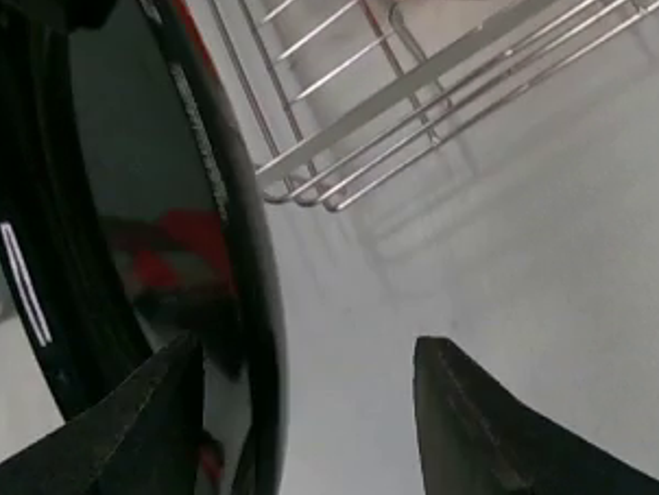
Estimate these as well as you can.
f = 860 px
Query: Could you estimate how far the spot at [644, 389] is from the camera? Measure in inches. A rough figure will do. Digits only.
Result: 14
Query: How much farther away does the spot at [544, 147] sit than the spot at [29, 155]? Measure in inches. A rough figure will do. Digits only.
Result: 8
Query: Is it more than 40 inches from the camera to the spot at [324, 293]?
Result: no
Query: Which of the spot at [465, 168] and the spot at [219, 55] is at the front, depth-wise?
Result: spot at [465, 168]
